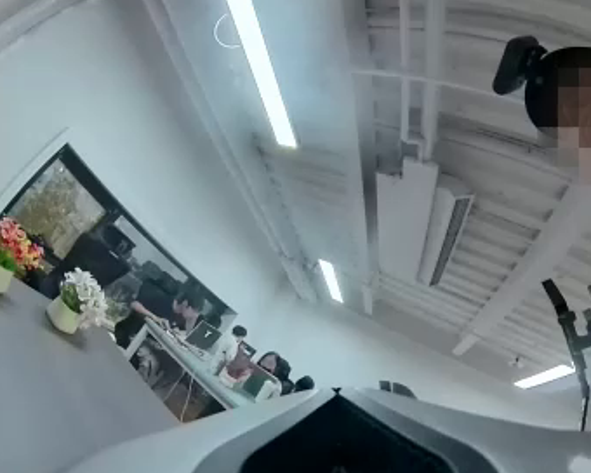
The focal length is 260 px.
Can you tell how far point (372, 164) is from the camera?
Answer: approx. 2.265 metres
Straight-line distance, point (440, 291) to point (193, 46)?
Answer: approx. 3.854 metres
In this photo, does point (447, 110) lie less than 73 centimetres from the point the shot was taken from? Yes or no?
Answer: no
